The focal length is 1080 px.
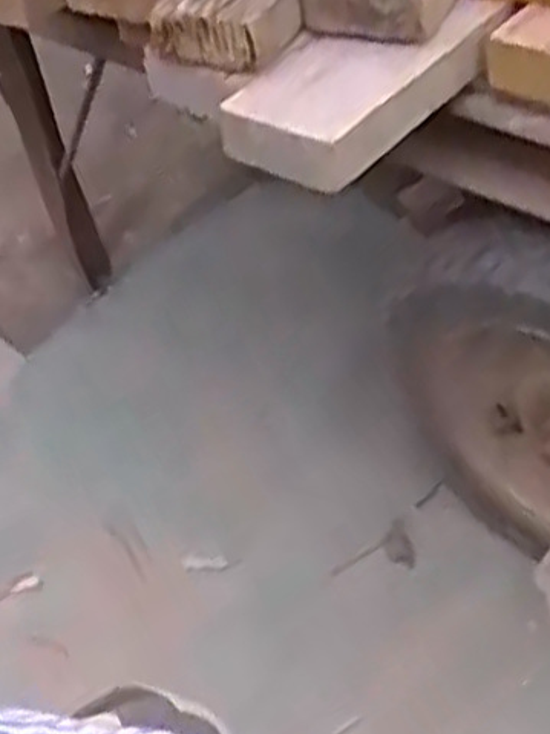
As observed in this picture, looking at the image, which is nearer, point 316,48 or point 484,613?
point 316,48

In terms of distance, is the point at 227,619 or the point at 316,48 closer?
the point at 316,48

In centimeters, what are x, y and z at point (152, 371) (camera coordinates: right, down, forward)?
(-14.5, 0.6, 127.4)

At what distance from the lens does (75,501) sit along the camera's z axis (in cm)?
126.7

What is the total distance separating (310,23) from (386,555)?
0.529 m

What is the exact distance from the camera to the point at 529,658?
96.0 centimetres

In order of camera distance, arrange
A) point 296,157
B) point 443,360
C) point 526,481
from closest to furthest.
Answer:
point 296,157, point 443,360, point 526,481

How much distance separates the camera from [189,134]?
146.4 cm

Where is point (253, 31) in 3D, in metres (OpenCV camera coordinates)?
(-0.013, -0.206, 0.665)

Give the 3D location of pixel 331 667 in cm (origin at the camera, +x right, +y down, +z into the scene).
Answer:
(5.2, 27.4, 98.6)

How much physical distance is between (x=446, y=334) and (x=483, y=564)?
0.258 metres

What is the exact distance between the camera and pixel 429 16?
67.9 centimetres

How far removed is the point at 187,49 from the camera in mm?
692

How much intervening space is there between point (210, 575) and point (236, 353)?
1.090 ft

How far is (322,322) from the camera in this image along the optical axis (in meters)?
1.269

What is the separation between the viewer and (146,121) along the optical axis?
1.468 metres

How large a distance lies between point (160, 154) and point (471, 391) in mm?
699

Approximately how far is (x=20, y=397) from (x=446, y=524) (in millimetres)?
484

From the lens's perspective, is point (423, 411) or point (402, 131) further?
point (423, 411)

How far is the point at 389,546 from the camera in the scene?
1.041 meters

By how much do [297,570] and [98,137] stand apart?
0.732m

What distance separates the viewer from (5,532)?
1254 mm

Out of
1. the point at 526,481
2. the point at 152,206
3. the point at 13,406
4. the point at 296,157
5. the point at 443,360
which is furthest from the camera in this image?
the point at 152,206
